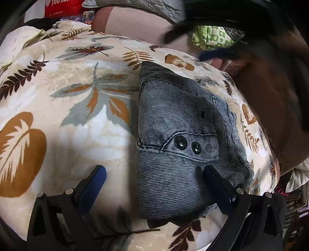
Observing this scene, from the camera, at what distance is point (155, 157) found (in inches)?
3.99

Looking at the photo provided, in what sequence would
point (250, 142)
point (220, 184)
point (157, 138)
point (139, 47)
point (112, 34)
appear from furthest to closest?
point (112, 34) → point (139, 47) → point (250, 142) → point (157, 138) → point (220, 184)

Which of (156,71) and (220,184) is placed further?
(156,71)

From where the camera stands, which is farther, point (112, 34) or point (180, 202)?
point (112, 34)

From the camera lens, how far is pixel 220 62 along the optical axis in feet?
1.918

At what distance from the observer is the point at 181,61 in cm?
40.5

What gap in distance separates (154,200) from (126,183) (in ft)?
0.148

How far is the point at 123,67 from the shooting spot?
233mm

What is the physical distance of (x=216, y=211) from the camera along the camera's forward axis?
13.4 cm

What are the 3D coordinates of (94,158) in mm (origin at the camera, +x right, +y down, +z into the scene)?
(-64, 29, 116)

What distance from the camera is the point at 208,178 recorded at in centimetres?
9.2

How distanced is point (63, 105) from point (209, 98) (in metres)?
0.240

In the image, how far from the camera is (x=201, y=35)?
0.416 meters

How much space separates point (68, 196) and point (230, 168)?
16.5 cm

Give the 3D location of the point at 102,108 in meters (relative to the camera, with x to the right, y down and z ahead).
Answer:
(-0.072, -0.033, 0.156)

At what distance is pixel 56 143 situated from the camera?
0.103m

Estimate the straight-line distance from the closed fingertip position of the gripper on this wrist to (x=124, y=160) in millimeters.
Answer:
34

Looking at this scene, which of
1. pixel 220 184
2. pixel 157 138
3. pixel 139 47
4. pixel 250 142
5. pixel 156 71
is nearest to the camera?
pixel 220 184

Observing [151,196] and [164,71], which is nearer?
[151,196]

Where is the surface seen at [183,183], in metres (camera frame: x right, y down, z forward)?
(0.025, 0.043, 0.090)

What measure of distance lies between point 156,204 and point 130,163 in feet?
0.202

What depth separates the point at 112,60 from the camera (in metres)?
0.237

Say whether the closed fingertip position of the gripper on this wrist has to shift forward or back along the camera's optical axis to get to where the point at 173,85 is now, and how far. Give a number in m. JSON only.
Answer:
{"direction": "forward", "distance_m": 0.031}

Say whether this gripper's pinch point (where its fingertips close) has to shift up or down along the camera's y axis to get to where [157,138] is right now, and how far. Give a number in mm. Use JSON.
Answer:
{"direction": "up", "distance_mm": 29}

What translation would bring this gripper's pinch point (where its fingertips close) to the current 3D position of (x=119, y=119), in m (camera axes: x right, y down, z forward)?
(-0.047, -0.053, 0.026)

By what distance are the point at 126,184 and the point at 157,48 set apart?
504mm

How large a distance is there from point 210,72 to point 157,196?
575 mm
